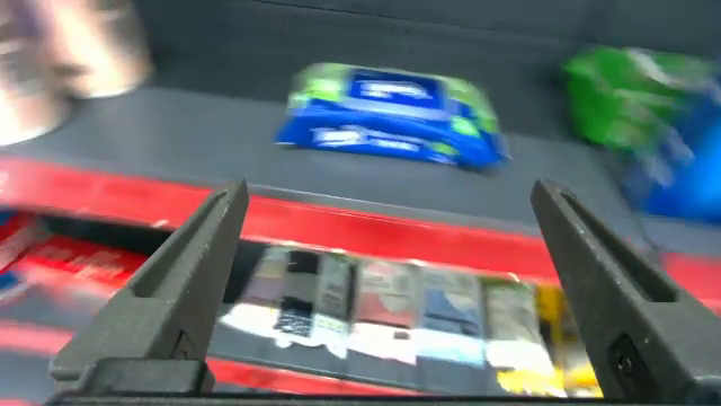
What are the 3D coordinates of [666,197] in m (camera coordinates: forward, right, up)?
(0.306, 0.254, 0.003)

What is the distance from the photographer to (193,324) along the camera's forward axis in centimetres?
8.4

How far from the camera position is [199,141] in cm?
35.2

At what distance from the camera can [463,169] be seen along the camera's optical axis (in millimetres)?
349

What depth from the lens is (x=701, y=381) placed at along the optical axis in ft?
0.20

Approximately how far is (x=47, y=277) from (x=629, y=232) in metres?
0.79

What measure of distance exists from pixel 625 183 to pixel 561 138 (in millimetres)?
85

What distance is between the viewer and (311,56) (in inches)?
20.07

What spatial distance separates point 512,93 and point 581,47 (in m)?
0.12

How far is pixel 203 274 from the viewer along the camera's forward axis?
9.1cm

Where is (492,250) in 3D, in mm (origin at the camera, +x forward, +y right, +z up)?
(300, 109, -39)

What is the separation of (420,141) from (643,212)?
0.665ft

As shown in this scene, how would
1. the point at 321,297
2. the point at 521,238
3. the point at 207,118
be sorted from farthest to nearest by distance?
the point at 321,297
the point at 207,118
the point at 521,238

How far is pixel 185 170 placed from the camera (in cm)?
31.7

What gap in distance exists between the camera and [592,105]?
1.299ft

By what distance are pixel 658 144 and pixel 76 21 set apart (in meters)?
0.53

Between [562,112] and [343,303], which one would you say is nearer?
[562,112]

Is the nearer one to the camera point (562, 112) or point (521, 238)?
point (521, 238)

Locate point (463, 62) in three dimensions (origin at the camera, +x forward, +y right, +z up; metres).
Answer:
(0.520, 0.147, 0.195)

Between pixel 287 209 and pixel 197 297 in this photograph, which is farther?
pixel 287 209

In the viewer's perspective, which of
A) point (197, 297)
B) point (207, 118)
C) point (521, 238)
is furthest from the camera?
point (207, 118)

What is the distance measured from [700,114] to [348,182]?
0.27 m

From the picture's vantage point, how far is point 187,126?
0.37m
